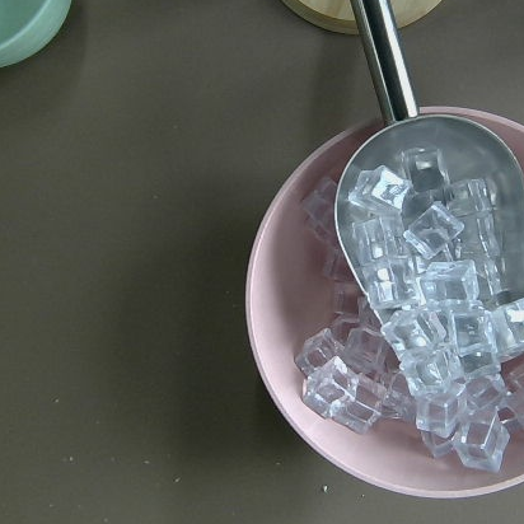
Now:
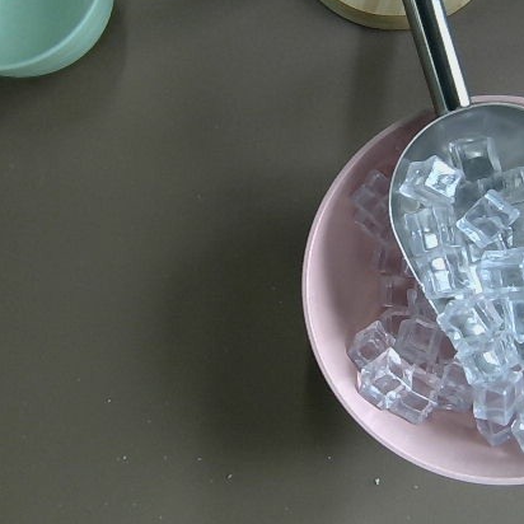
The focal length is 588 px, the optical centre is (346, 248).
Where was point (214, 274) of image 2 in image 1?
[167, 275]
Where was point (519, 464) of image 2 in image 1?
[460, 477]
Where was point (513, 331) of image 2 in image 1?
[455, 343]
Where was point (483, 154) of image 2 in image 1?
[433, 165]
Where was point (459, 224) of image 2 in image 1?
[406, 235]
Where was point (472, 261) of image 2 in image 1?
[418, 272]
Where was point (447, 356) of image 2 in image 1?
[394, 366]
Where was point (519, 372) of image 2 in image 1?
[463, 384]
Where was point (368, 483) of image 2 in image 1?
[316, 490]
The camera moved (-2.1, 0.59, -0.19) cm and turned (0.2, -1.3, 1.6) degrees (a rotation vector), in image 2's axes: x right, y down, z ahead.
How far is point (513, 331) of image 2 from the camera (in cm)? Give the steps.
Same point in image 1: (455, 343)
Lens distortion: small
Corrected for the turn = (455, 343) rotated by (-0.2, 1.3, -1.6) degrees = (472, 342)
Disparity in x = 472 - 513 = -41 px
Pixels from centre = 472 - 346 = 126 px
Depth = (focal length · move right - pixels from centre · move ahead) / disparity = (588 · (-2.1) - 126 · (-0.19)) / (-41) = (-1234.8 - (-23.94)) / (-41) = -1210.86 / (-41) = 29.5 cm
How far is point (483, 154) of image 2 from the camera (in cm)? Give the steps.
Same point in image 1: (433, 165)
Lens distortion: small
Corrected for the turn = (433, 165) rotated by (-0.2, 1.3, -1.6) degrees = (444, 164)
Disparity in x = 444 - 483 = -39 px
Pixels from centre = 444 - 346 = 98 px
Depth = (focal length · move right - pixels from centre · move ahead) / disparity = (588 · (-2.1) - 98 · (-0.19)) / (-39) = (-1234.8 - (-18.62)) / (-39) = -1216.18 / (-39) = 31.2 cm
